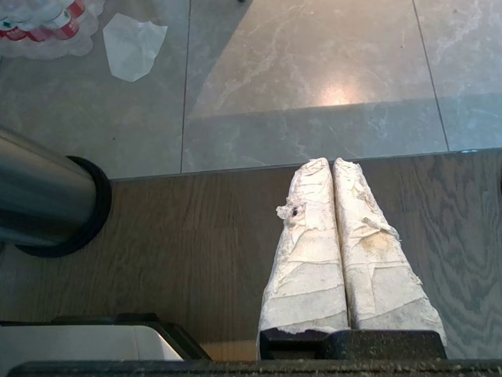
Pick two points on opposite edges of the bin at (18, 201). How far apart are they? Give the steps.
True span ≈ 18.3 cm
Edge pixels: (1, 241), (43, 147)
Span in the image = √((43 - 1)² + (241 - 147)²) = 103 px
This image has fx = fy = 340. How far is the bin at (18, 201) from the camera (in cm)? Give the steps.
Depth = focal length × true span / span in the image = 340 × 18.3 / 103 = 60.4 cm
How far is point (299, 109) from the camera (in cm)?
81.5
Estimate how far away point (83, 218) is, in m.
0.712
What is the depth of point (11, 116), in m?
0.848
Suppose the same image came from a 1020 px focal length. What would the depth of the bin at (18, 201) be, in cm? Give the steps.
Depth = focal length × true span / span in the image = 1020 × 18.3 / 103 = 181.2 cm
